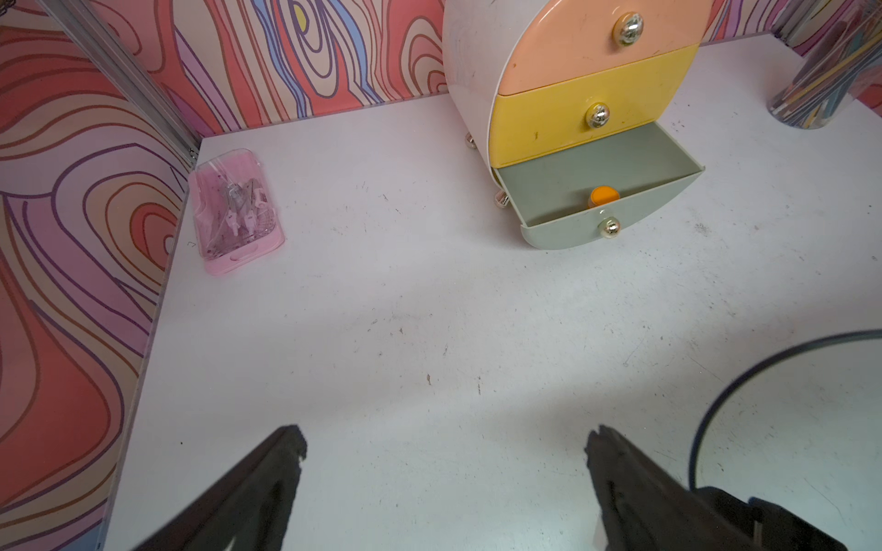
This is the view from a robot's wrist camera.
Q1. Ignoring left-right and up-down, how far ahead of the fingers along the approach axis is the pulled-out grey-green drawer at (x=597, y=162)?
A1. 33.7 centimeters.

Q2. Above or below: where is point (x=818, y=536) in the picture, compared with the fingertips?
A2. Point (x=818, y=536) appears below the fingertips in the picture.

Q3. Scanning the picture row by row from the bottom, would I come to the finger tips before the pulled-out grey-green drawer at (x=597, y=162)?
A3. Yes.

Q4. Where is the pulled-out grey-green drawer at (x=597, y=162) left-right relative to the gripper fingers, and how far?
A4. 19.3 centimeters right, more or less.

